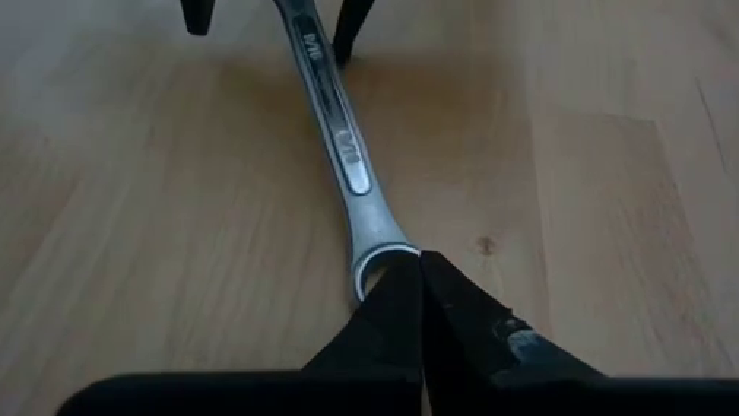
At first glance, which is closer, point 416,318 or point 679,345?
point 416,318

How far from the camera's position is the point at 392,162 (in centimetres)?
13.2

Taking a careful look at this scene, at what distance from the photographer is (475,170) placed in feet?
0.434

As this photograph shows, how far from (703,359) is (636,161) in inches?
2.26

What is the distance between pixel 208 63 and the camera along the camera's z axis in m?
0.150

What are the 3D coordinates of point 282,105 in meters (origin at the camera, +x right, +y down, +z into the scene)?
(-0.026, -0.031, 0.142)

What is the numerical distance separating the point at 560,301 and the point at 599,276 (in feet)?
0.044

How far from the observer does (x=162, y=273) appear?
111 mm

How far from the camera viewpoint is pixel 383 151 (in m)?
0.135

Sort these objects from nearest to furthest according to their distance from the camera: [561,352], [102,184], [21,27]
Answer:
[561,352] → [102,184] → [21,27]

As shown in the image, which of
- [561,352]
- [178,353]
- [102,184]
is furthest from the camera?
[102,184]

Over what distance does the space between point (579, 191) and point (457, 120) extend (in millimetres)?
40

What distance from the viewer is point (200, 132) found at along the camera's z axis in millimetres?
134

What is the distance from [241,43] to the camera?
0.157m

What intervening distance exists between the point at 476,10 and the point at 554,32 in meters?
0.029

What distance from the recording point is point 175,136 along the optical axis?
5.23 inches

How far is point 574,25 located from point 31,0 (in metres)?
0.195

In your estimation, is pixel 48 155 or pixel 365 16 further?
pixel 365 16

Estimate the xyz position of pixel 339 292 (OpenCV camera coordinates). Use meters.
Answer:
(-0.007, 0.020, 0.111)

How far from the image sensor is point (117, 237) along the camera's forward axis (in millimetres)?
115

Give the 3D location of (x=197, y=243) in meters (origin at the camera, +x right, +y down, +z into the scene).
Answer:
(-0.042, 0.008, 0.115)

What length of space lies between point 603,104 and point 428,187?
6.9 cm

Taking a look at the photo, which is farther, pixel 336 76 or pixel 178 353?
pixel 336 76
